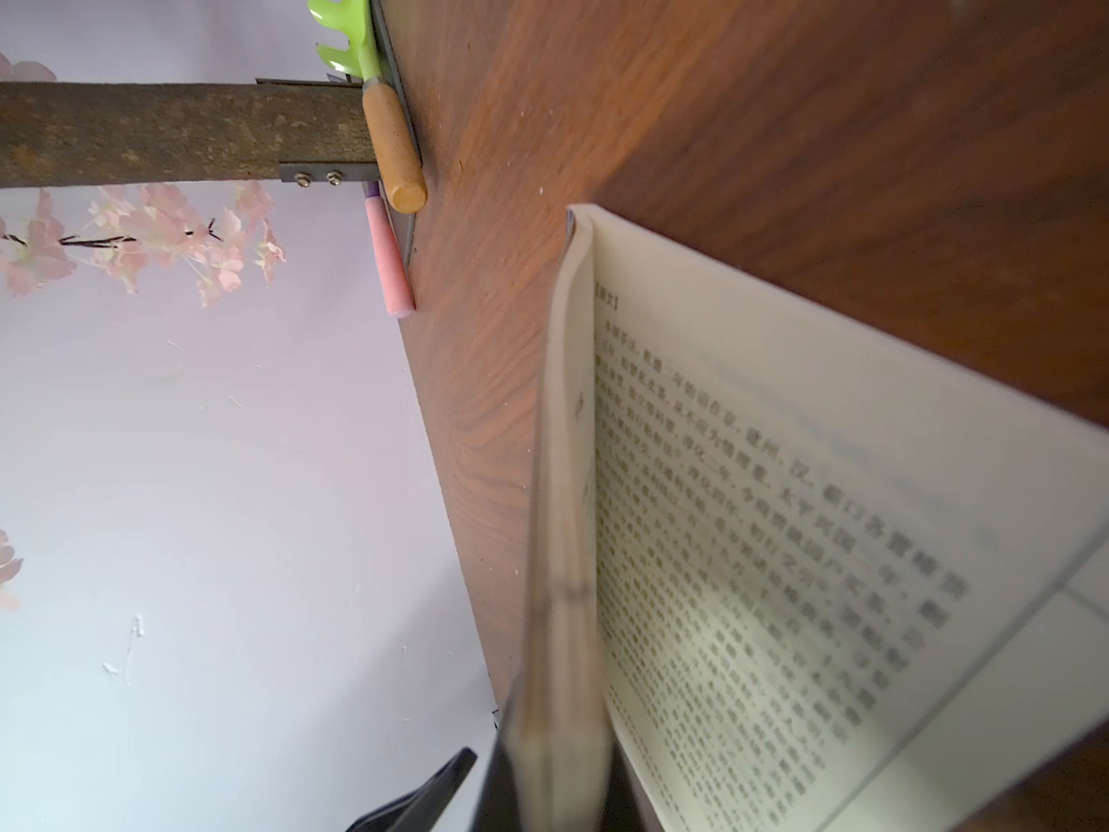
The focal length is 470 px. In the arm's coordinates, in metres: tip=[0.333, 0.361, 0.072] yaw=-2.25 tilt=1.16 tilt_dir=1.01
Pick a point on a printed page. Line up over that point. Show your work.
Printed page: at (790, 505)
Going straight down, the gripper lands at: (739, 591)
Error right in the image ≈ 0.004 m
Error up in the image ≈ 0.029 m
Image right, in the arm's axes = (cos(yaw), sin(yaw)) = (cos(-2.25), sin(-2.25)) = (-0.628, -0.778)
Image up, in the arm's axes = (-sin(yaw), cos(yaw)) = (0.778, -0.628)
Move = error right · image right + error up · image up = 0.004 · (-0.628, -0.778) + 0.029 · (0.778, -0.628) = (0.020, -0.021) m
New position = tip + move = (0.333, 0.361) + (0.020, -0.021) = (0.353, 0.340) m
Length of the move = √(0.020² + (-0.021)²) = 0.029 m
Already lined up (within 0.02 m)? 0.029 ≥ 0.02, so no
